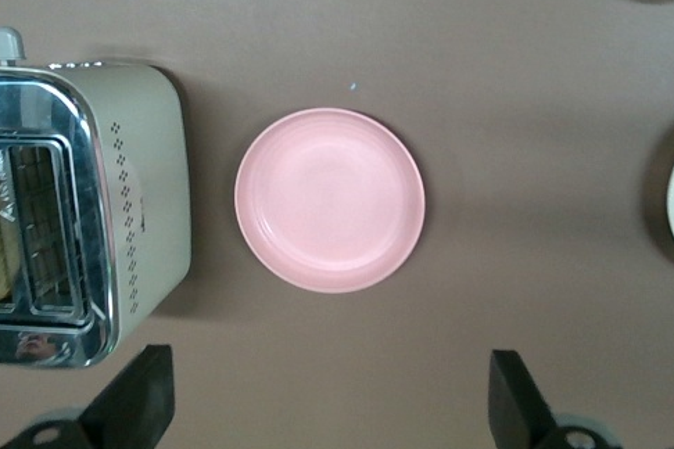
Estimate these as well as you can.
Question: From the jaws, how far left or right is the pink plate at <329, 187>? Report lengths in millimetres. A rough figure will do. Reply in plain English.
Answer: The lateral shift required before the jaws line up with the pink plate at <329, 187> is 30 mm left.

Question: Along the approach axis only, how far from the fingertips to the toaster at <79, 142>? Report lengths in millimetres. A rough figure will do. Reply in plain English.
Answer: Depth-wise, along the approach, the toaster at <79, 142> lies in front of the fingers by 241 mm.

Question: In which lateral direction, left or right, does the toaster at <79, 142> sit relative to the gripper? Reply in plain English.
Answer: In this image, the toaster at <79, 142> sits on the gripper's left.

Question: Need depth of the pink plate at <329, 187> from the camera. Report lengths in millimetres. A rough figure will do. Reply in plain English.
Answer: The photo places the pink plate at <329, 187> at a depth of 574 mm.

Question: In the tool frame, what's the up/down move from the current aim to the pink plate at <329, 187>? Report lengths in millimetres. A rough figure will do. Reply in plain English.
Answer: The up/down offset of the pink plate at <329, 187> from the tool axis, in the gripper's frame, is 14 mm up.

